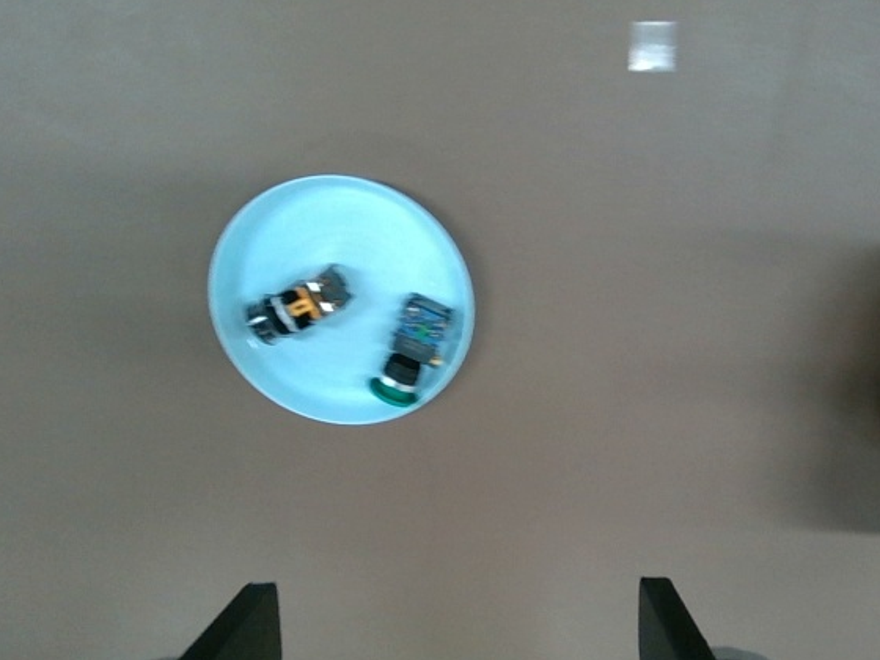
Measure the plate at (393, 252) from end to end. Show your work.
Actual size ≈ 18.8 cm
Edge pixels: (209, 300), (473, 300)
Size in pixels = 473 − 209 = 264 px
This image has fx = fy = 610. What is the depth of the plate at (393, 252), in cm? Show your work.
Distance from the camera = focal length × actual size / size in pixels = 610 × 18.8 / 264 = 43.4 cm
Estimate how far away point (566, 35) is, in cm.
39.0
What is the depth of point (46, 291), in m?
0.447
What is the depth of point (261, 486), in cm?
51.1
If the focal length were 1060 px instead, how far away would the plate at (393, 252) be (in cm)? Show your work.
Distance from the camera = focal length × actual size / size in pixels = 1060 × 18.8 / 264 = 75.5 cm
